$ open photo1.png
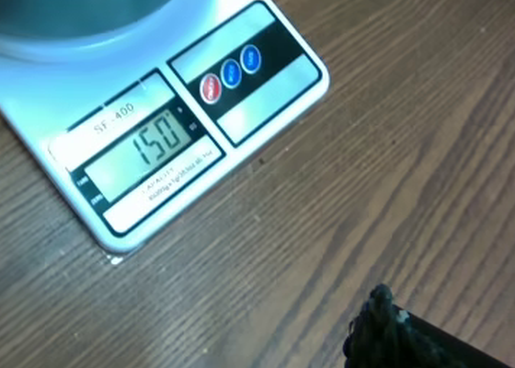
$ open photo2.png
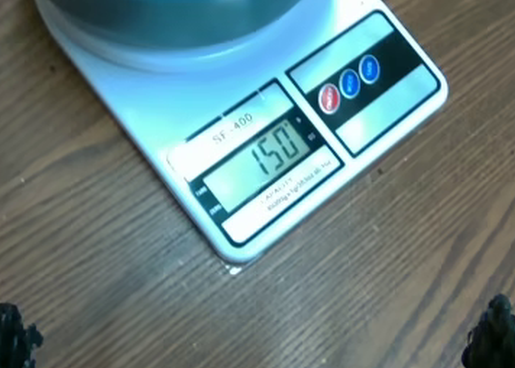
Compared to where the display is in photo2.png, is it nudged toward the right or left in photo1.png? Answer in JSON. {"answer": "left"}
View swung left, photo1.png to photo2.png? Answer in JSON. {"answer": "yes"}
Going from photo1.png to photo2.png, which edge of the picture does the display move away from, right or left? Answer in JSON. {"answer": "left"}
